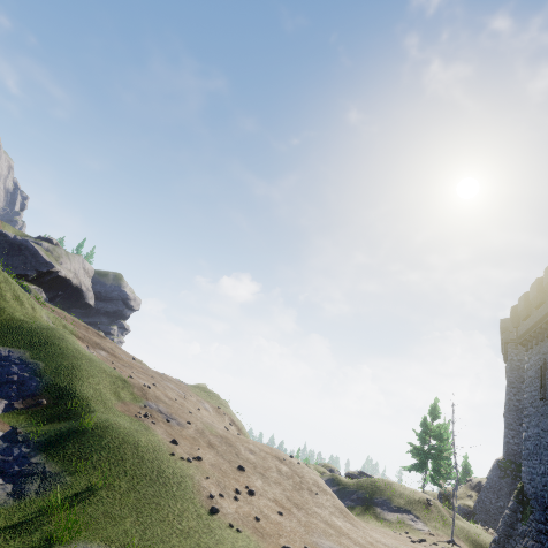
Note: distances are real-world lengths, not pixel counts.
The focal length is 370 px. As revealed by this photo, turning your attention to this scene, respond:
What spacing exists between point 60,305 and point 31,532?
7579cm

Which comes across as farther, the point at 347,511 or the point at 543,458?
the point at 543,458

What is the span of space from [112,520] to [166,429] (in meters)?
6.56

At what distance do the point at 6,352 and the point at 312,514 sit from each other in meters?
15.4

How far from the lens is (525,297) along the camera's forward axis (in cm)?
2712

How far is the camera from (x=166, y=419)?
652 inches

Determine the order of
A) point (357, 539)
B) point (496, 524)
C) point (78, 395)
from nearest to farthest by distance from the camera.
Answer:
point (357, 539) < point (78, 395) < point (496, 524)

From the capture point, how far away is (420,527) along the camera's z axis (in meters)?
23.9

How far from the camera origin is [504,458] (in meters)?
41.1

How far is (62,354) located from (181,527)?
1233 cm

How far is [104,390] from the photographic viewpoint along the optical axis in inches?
661

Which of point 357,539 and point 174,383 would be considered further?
point 174,383

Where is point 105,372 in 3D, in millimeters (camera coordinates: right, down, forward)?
(-8462, 4996, 18547)

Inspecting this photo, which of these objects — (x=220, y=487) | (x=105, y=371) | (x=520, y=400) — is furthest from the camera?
(x=520, y=400)

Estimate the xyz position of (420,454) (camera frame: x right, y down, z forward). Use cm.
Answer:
(1658, 2044, 4062)

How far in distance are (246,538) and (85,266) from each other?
75104 millimetres

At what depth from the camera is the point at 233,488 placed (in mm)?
12868

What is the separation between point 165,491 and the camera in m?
10.8

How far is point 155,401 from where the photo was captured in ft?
61.5

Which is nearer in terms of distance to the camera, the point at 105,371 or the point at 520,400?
the point at 105,371

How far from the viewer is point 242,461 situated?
52.6ft

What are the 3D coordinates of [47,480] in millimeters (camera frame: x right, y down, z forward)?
(-6075, 5580, 9868)

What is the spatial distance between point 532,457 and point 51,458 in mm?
27422
